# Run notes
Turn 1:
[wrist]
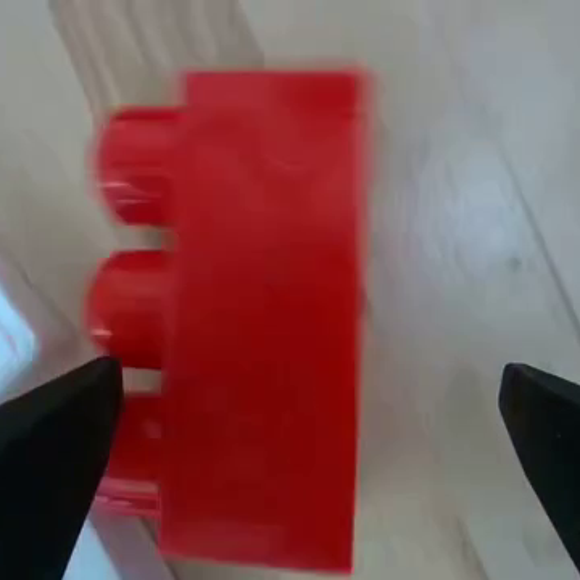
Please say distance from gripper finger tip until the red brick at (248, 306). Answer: 2.3 cm
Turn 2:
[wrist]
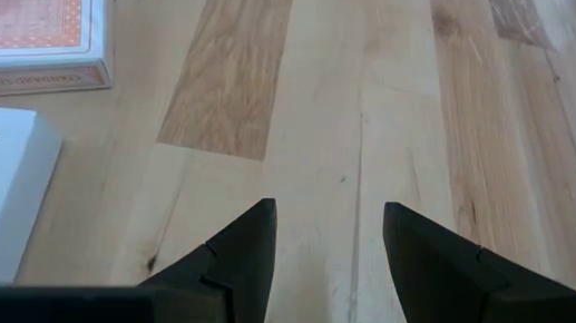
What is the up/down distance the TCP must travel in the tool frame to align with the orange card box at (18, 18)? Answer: up by 5.6 cm
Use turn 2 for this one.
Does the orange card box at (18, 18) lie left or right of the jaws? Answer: left
